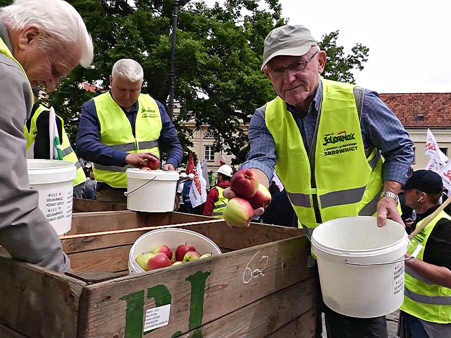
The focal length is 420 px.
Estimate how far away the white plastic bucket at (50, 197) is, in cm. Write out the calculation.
Endpoints: (61, 160), (58, 235)
True span ≈ 36.7 cm
Apparent span = √((61 - 58)² + (235 - 160)²) = 75 px
Distance from the camera = focal length · true span / apparent span = 420 · 36.7 / 75 = 205.5 cm
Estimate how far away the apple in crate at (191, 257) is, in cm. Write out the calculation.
Endpoints: (183, 259), (200, 255)
True span ≈ 9.4 cm
Apparent span = √((200 - 183)² + (259 - 255)²) = 17 px
Distance from the camera = focal length · true span / apparent span = 420 · 9.4 / 17 = 232.2 cm
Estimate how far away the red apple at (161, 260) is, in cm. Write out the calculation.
Endpoints: (147, 267), (171, 261)
True span ≈ 12.1 cm
Apparent span = √((171 - 147)² + (267 - 261)²) = 25 px
Distance from the camera = focal length · true span / apparent span = 420 · 12.1 / 25 = 203.3 cm
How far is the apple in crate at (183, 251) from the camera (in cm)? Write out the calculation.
Endpoints: (175, 259), (194, 247)
True span ≈ 12.6 cm
Apparent span = √((194 - 175)² + (259 - 247)²) = 22 px
Distance from the camera = focal length · true span / apparent span = 420 · 12.6 / 22 = 240.5 cm
